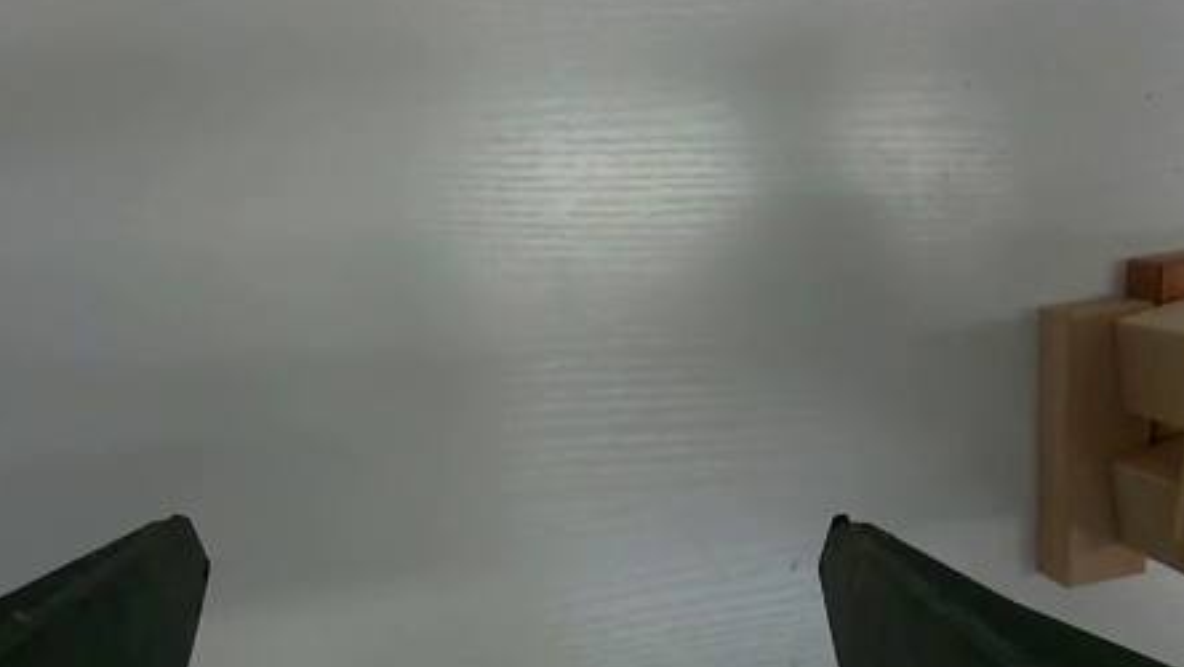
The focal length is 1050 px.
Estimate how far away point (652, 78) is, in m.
0.285
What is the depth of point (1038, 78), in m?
0.307
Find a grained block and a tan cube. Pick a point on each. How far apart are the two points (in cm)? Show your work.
Grained block: pixel (1086, 425), depth ≈ 32.1 cm
Tan cube: pixel (1158, 337), depth ≈ 29.7 cm
Gap in the image plane ≈ 2.7 cm
Depth gap = 32.1 - 29.7 = 2.4 cm
Straight-line distance = √(gap in the image plane² + depth gap²) = √(2.7² + 2.4²) = 3.6 cm
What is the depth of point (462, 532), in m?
0.302
